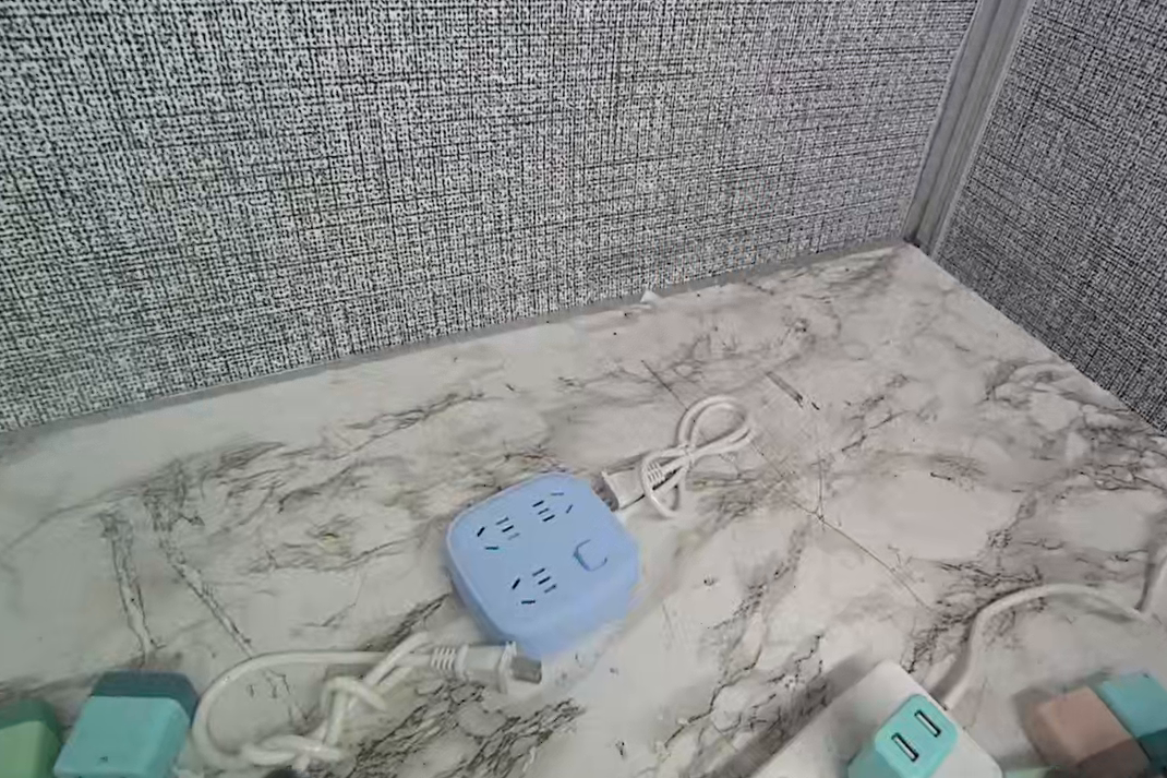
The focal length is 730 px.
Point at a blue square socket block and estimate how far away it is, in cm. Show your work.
Pixel: (541, 551)
Edges: (467, 606), (617, 521)
Apparent size = √((617 − 467)² + (606 − 521)²) = 172 px
Actual size ≈ 9.7 cm
Depth = focal length × actual size ÷ apparent size = 730 × 9.7 ÷ 172 = 41.2 cm
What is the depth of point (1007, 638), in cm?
45.4
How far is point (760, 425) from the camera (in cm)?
56.1
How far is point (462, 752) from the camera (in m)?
0.36
